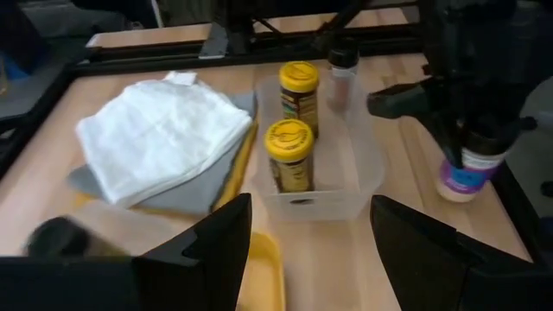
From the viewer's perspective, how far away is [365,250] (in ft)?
1.049

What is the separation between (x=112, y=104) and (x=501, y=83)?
1.776 feet

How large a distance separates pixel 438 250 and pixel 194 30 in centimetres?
70.0

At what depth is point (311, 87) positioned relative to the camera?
1.108 ft

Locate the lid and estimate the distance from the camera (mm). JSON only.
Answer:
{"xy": [479, 142], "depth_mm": 255}

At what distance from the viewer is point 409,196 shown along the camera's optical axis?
0.355m

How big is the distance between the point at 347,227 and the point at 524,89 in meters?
0.215

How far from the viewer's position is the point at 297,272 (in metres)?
0.311

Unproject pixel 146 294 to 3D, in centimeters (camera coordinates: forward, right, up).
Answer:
(4.0, -1.9, -1.9)

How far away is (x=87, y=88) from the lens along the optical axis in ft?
1.829

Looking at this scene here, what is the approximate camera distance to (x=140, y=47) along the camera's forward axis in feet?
1.980

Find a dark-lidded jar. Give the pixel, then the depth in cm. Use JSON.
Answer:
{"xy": [343, 72], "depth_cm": 39.5}

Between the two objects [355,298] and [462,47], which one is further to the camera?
[355,298]

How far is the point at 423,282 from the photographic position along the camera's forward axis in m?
0.072

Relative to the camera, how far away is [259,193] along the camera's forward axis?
37.6cm

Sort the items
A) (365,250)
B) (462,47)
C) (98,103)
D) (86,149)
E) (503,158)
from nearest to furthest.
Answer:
(462,47) < (503,158) < (365,250) < (86,149) < (98,103)

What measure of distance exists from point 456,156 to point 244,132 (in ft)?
0.906

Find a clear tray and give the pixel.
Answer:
(363, 164)

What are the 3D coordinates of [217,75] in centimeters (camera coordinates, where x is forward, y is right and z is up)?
(54.0, -11.9, 16.0)

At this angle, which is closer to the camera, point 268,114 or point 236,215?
point 236,215
